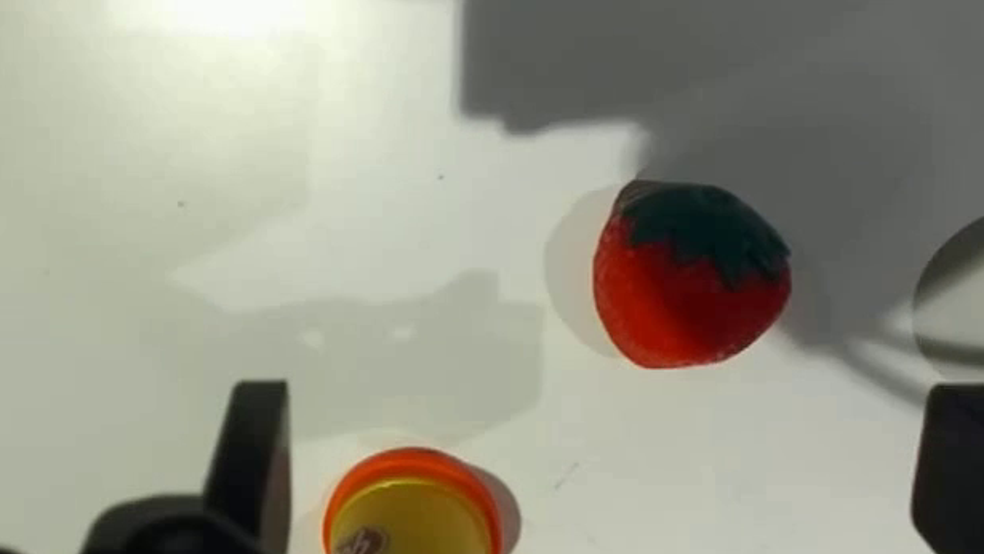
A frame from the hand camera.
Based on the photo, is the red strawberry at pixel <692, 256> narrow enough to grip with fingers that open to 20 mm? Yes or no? no
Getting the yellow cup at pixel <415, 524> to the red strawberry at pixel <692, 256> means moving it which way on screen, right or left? right
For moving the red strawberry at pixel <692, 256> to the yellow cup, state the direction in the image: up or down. down
